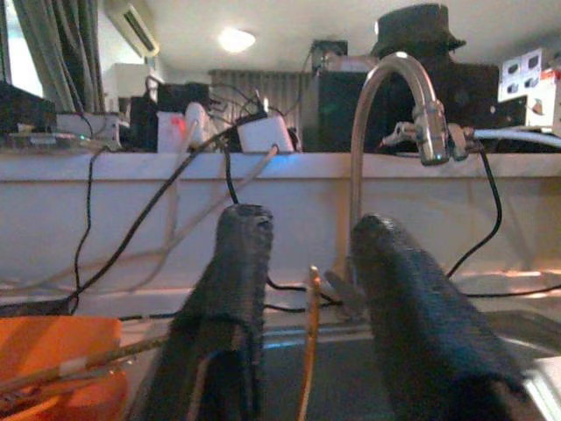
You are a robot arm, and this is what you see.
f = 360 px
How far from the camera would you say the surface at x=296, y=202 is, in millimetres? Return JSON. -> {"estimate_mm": 523}
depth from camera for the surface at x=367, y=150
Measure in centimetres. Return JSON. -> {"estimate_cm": 53.2}
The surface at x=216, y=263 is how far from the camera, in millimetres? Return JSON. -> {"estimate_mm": 77}
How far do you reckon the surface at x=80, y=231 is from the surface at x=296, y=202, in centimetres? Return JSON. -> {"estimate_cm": 30.3}
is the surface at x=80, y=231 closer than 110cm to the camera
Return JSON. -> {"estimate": true}
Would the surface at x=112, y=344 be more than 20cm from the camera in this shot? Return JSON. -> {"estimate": true}
